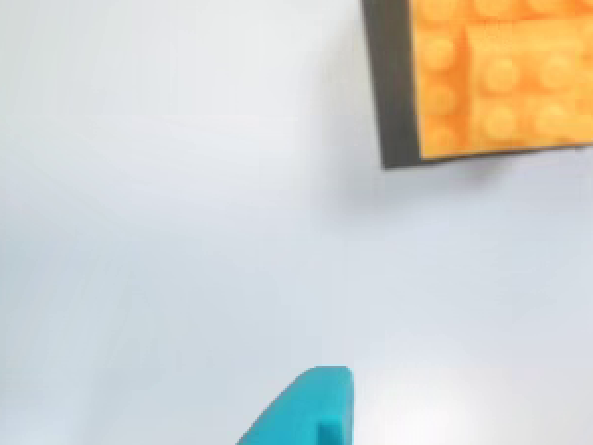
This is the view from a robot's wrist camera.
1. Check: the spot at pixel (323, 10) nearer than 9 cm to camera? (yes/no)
no
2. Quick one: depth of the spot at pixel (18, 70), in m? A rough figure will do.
0.13 m
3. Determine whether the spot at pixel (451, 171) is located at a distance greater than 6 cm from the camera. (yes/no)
yes
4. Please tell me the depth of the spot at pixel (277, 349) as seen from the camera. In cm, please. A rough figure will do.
17 cm
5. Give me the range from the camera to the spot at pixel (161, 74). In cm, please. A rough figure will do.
13 cm
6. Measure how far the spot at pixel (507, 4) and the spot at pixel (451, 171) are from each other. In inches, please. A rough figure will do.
2 in
